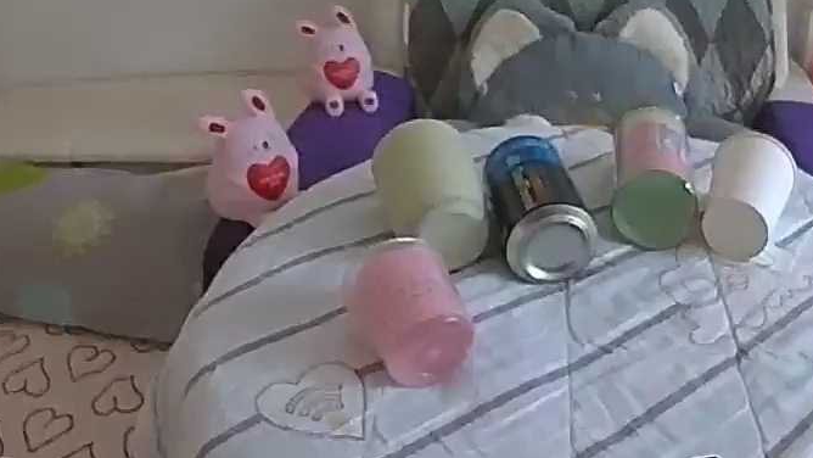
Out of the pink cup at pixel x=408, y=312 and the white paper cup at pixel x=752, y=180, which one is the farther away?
the white paper cup

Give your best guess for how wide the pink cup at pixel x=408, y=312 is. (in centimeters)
5.9 centimeters

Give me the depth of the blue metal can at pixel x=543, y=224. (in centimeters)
48.7 centimeters

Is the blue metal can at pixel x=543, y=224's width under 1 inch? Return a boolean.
false

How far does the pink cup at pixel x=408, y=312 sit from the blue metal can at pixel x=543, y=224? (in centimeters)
12.9 centimeters

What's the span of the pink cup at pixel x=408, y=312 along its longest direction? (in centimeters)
8.7 centimeters

